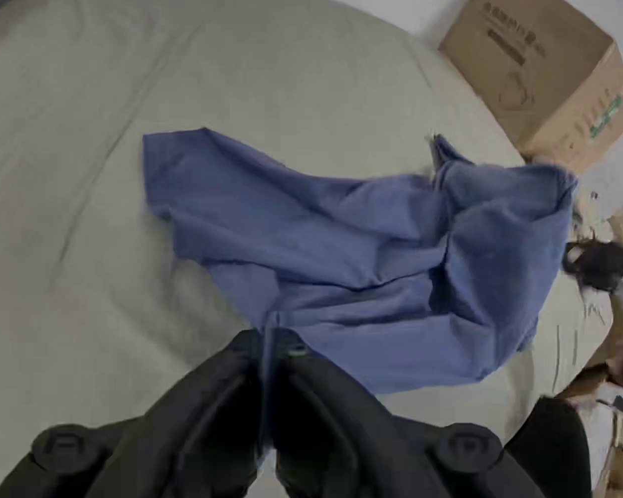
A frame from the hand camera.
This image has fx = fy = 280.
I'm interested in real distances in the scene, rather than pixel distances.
How far is the spot at pixel column 273, row 89 from the spot at pixel column 140, row 174? No need to be exact. ~21 cm
How far is the spot at pixel column 259, row 36 from the spot at pixel column 327, row 287? No need to be exact. ~44 cm
How far is the spot at pixel column 395, row 68 from the spot at pixel column 124, row 222? No need to be exact. ~63 cm
Give me the depth of the spot at pixel column 327, row 287. No need to be exact. The camera is 23 cm from the spot at pixel column 327, row 287.
How far does the camera sit from the spot at pixel column 124, row 222? No need to be exact. Roughly 19 cm.
which of the spot at pixel column 273, row 89 and the spot at pixel column 232, row 202 does the camera see from farther away Probably the spot at pixel column 273, row 89.
Judging by depth only, is the spot at pixel column 395, row 68 nearer to the viewer than the spot at pixel column 259, row 36? (Y/N) N
Tell me the distance from the viewpoint to the spot at pixel column 140, row 174. No need to be exact. Somewhere near 21 cm.
